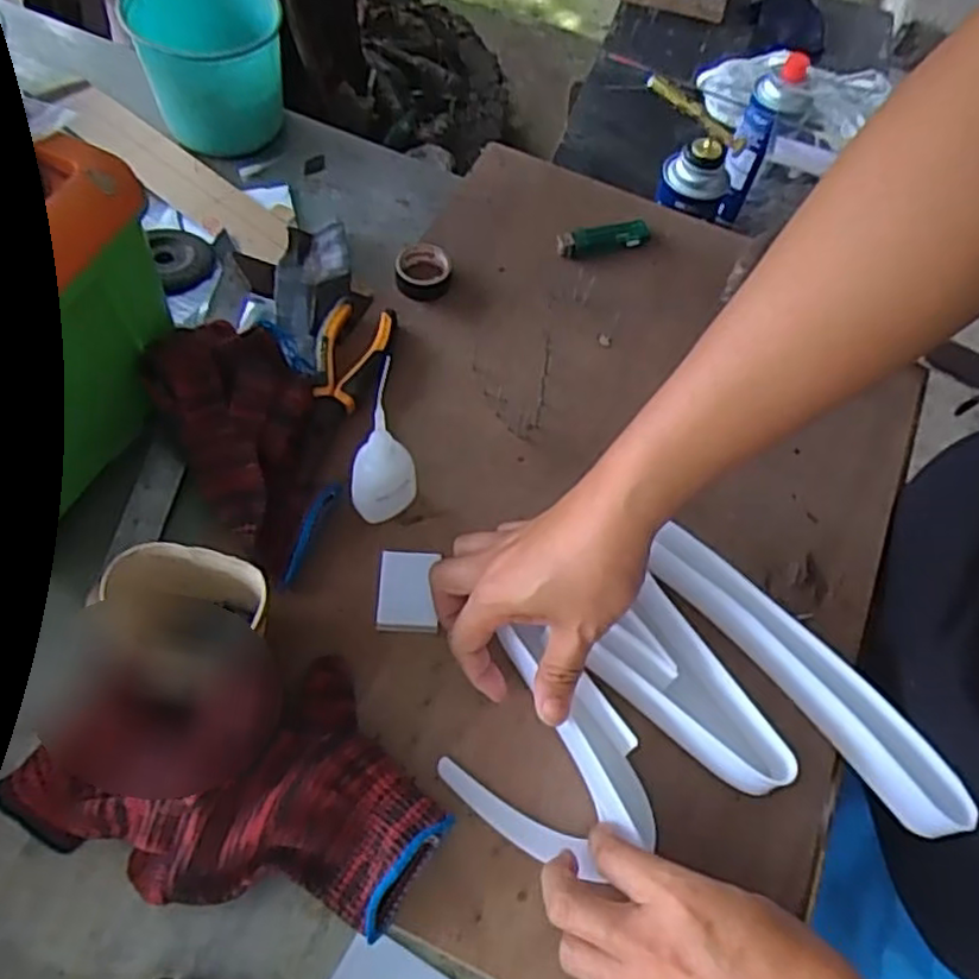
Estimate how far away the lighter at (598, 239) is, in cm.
67.1
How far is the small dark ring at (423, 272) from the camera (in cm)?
63.5
